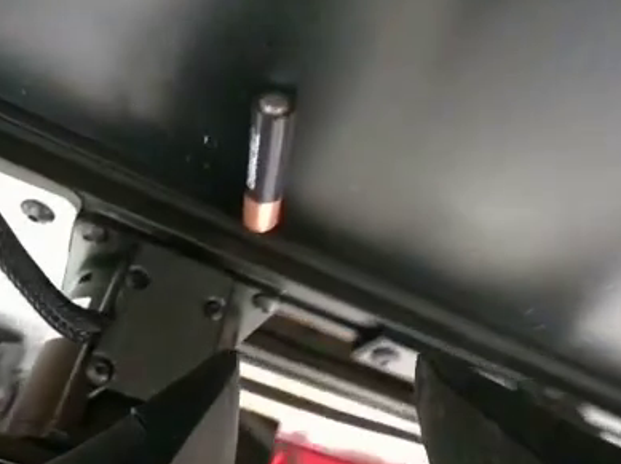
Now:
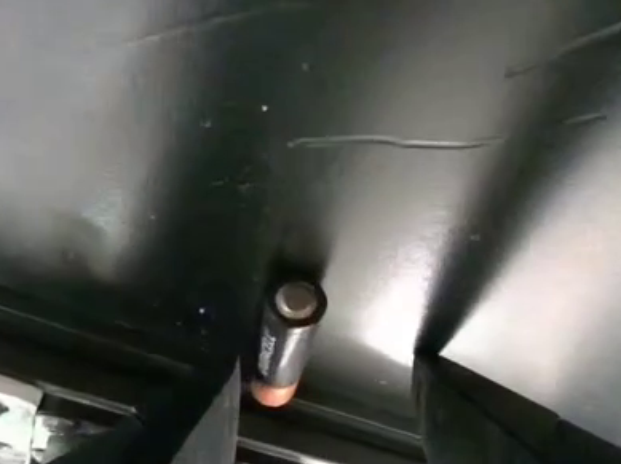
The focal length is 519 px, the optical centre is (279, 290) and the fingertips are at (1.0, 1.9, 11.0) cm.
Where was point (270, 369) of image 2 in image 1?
[257, 178]
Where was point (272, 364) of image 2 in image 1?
[258, 172]
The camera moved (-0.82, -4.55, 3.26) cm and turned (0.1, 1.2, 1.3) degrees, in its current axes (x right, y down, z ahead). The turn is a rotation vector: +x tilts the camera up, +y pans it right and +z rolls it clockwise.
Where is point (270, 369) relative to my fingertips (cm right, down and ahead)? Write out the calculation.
Match in image 1: (257, 178)
Lens distortion: small
Corrected for the turn = (257, 178) rotated by (-0.1, -1.2, -1.3) degrees = (244, 179)
Shift in y = 179 - 369 = -190 px
Pixels from centre = 179 - 290 = -111 px
Depth = (focal length × move down - pixels from centre × move ahead) / shift = (519 × (-4.55) - (-111) × 3.26) / (-190) = (-2361.45 - (-361.86)) / (-190) = -1999.59 / (-190) = 10.5 cm
Right of the camera = (x - centre x) × depth / focal length = (270 - 279) × 10.5 / 519 = -0.2 cm
Down from the camera = (y - centre y) × depth / focal length = (369 - 290) × 10.5 / 519 = 1.6 cm
Offset = (right, down, depth) - fingertips = (-0.2, 1.6, 10.5) - (1.0, 1.9, 11.0) = (-1.2, -0.3, -0.5) cm
Between the fingers? yes
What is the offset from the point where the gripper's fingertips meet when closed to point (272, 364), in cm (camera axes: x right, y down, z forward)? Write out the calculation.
Match in image 1: (258, 172)
Lens distortion: small
Corrected for the turn = (258, 172) rotated by (-0.1, -1.2, -1.3) degrees = (244, 173)
Shift in y = 173 - 364 = -191 px
Pixels from centre = 173 - 290 = -117 px
Depth = (focal length × move down - pixels from centre × move ahead) / shift = (519 × (-4.55) - (-117) × 3.26) / (-191) = (-2361.45 - (-381.42)) / (-191) = -1980.03 / (-191) = 10.4 cm
Right of the camera = (x - centre x) × depth / focal length = (272 - 279) × 10.4 / 519 = -0.1 cm
Down from the camera = (y - centre y) × depth / focal length = (364 - 290) × 10.4 / 519 = 1.5 cm
Offset = (right, down, depth) - fingertips = (-0.1, 1.5, 10.4) - (1.0, 1.9, 11.0) = (-1.1, -0.4, -0.6) cm
Between the fingers? yes
